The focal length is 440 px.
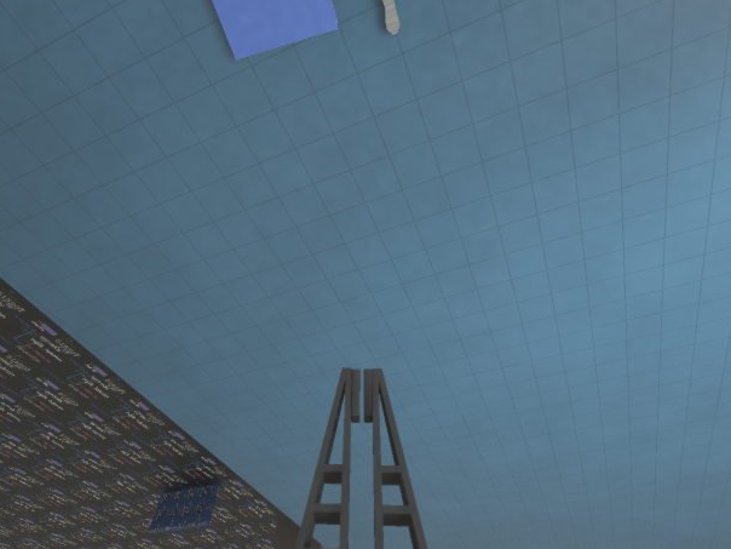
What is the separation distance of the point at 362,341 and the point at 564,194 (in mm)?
194

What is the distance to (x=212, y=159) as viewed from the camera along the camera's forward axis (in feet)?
0.886

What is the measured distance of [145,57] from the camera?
231 millimetres

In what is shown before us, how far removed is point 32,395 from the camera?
2018 mm

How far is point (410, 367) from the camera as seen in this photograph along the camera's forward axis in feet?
1.328

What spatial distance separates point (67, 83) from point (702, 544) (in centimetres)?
94.1

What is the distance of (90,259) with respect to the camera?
321 mm

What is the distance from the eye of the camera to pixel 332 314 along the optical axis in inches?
14.16

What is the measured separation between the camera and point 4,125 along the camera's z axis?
25.4 centimetres

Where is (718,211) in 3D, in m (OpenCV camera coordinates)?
(0.231, -0.041, 0.299)

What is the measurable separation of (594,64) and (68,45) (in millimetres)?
283

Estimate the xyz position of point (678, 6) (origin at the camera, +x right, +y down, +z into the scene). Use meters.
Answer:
(0.153, -0.132, 0.222)

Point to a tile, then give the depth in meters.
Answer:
(271,11), 0.216 meters

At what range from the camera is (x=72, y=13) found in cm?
21.7
